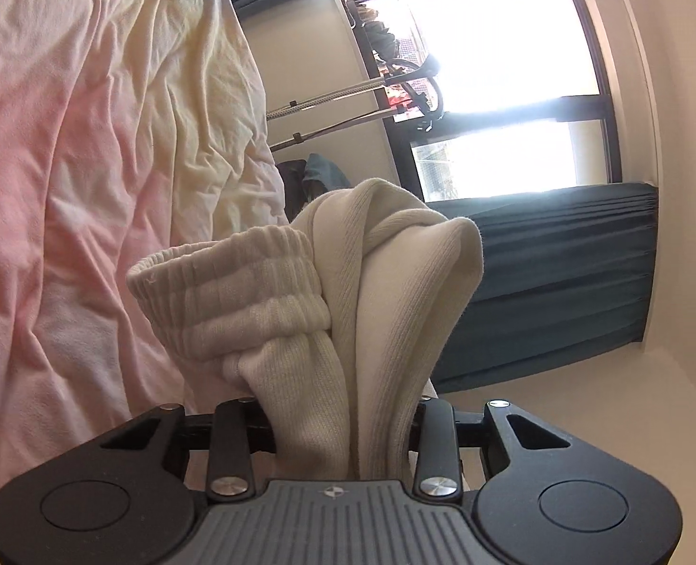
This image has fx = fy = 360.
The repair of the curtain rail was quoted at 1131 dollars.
**Question:** How far does the camera sit from the cream ribbed knit garment at 338,313, in mm? Tell me briefly.
**Answer:** Roughly 105 mm from the viewpoint.

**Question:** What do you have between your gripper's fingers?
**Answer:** A cream ribbed piece of fabric

**Question:** Is the elastic cuff at 242,294 nearer than 200 mm to the camera or not? (Y/N)
**Answer:** Y

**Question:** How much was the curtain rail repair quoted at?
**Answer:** The repair was quoted at 1131 dollars.

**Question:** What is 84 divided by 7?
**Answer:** 12

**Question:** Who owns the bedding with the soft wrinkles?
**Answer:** I can't tell from the photo who owns it.

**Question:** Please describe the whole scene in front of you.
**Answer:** My gripper is holding up a cream ribbed cloth item beside wrinkled pink and pale yellow bedding. The view is tilted, with a bright window and a dark blue-green curtain on the right. Two thin metal rods stick out near the window.

